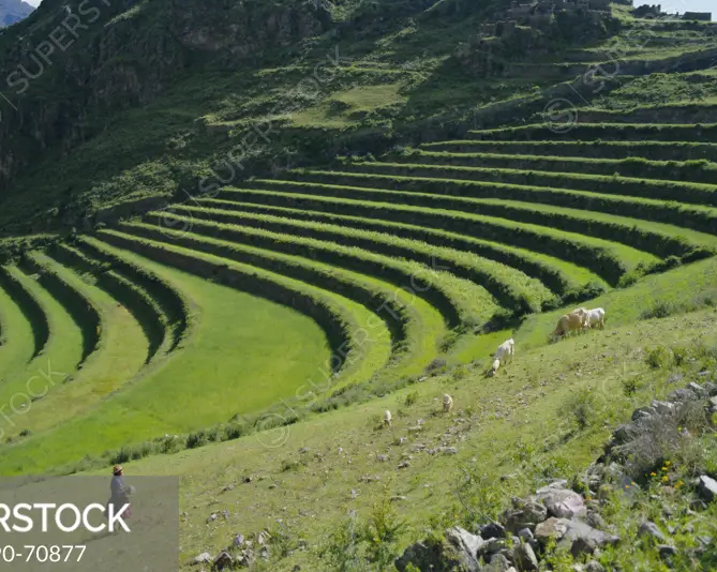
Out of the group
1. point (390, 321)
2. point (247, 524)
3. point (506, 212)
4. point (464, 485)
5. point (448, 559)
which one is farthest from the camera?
point (506, 212)

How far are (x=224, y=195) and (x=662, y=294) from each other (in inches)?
1995

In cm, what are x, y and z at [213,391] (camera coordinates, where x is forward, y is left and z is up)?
(3192, 695, -502)

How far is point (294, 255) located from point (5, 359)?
784 inches

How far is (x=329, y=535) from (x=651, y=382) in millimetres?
7420

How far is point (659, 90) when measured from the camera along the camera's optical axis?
6432 centimetres

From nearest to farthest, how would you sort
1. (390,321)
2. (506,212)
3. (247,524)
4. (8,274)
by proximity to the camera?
1. (247,524)
2. (390,321)
3. (506,212)
4. (8,274)

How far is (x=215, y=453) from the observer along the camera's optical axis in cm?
2128

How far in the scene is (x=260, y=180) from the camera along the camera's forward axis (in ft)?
238

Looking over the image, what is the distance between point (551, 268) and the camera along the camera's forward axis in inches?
1385

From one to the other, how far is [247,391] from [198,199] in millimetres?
42659

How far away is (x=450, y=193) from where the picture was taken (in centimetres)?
5216

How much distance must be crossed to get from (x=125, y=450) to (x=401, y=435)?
12.4 m

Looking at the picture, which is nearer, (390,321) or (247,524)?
(247,524)

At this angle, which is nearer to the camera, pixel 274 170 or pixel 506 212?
pixel 506 212

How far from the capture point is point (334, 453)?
57.4 ft

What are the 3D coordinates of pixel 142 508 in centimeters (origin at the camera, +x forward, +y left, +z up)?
(1665, 536, -547)

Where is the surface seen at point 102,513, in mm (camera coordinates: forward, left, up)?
(16915, 6448, -5698)

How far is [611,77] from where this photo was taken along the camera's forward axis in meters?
70.9

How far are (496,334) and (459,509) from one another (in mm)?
20016

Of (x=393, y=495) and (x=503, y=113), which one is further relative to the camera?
(x=503, y=113)

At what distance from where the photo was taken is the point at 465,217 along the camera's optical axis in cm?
4489

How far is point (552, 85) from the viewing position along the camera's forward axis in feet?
250
